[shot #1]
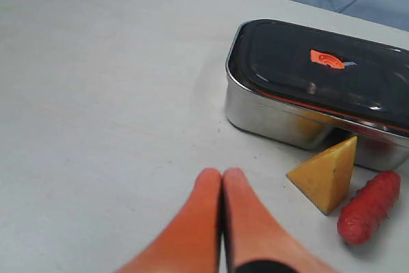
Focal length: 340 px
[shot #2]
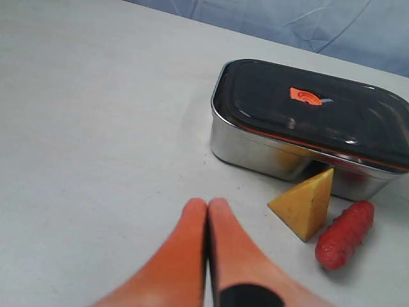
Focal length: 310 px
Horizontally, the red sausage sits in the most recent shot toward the right.
